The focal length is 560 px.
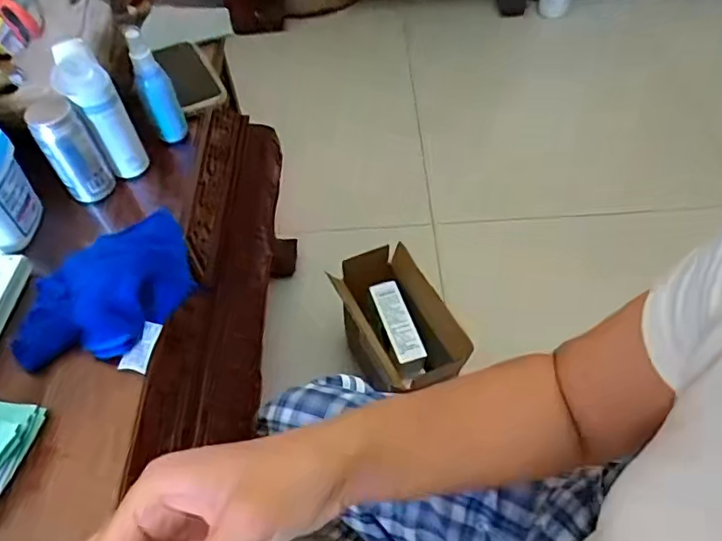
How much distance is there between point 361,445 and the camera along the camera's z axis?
0.282m

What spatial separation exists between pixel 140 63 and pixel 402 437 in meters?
0.521

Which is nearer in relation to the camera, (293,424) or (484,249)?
(293,424)

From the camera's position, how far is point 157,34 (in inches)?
38.98

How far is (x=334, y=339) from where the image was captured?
1721mm

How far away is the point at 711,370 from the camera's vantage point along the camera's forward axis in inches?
9.54

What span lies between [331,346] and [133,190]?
1132mm

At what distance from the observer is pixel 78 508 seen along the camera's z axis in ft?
1.465

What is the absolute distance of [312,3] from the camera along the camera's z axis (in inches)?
81.69

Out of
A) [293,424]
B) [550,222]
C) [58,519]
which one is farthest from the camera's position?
[550,222]

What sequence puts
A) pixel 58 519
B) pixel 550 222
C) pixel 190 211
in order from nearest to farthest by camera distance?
1. pixel 58 519
2. pixel 190 211
3. pixel 550 222

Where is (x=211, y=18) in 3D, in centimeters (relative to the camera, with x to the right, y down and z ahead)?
(-23.6, -39.9, 92.4)

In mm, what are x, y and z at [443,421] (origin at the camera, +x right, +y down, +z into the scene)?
(46, 85, 306)

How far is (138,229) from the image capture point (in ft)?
1.878

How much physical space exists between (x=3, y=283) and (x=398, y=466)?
0.446m

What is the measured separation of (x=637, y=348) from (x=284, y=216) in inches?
44.92

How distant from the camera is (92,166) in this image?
63.2 cm

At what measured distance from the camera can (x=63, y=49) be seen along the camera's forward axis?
1.769 feet

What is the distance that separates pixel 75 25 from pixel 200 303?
32.2 cm

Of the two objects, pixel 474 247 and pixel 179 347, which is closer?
pixel 179 347

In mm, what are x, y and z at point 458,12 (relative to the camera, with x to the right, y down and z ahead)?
(402, -1046, 2314)

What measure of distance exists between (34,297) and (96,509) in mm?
228

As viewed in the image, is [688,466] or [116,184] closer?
[688,466]
